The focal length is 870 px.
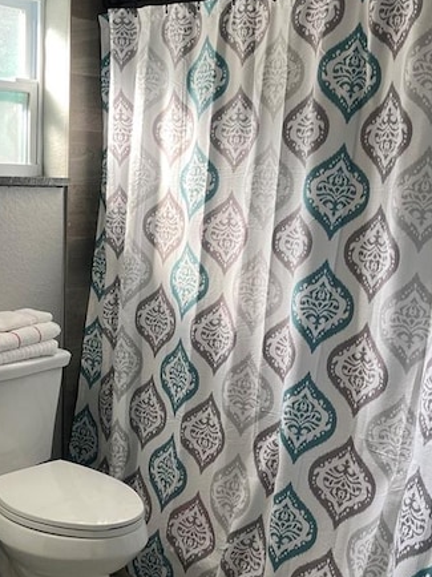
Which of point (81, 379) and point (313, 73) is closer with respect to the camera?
point (313, 73)

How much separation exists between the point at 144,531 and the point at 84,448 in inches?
27.0

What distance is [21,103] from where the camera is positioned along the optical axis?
117 inches

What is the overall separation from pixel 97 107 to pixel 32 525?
4.77ft

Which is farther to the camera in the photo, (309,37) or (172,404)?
(172,404)

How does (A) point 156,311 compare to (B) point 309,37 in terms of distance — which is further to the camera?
(A) point 156,311

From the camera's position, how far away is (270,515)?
2530mm

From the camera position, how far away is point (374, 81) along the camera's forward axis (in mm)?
2272

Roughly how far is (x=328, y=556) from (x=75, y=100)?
1.67 m

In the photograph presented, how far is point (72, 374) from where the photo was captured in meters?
3.09

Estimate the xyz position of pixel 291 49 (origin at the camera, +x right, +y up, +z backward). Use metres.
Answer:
(0.21, 0.66, -2.42)

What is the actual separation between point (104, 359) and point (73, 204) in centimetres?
55

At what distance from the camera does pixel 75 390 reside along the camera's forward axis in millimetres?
3111

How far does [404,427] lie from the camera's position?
7.42ft

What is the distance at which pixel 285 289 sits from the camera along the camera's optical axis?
2492 millimetres

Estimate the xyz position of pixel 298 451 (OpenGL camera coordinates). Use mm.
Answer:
(228, -453, -2452)

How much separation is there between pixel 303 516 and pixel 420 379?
21.3 inches

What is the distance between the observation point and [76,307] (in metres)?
3.07

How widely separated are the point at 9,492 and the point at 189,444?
0.59 meters

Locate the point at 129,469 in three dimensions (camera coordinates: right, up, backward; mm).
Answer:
(-294, -616, -2949)

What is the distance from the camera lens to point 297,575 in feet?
8.18
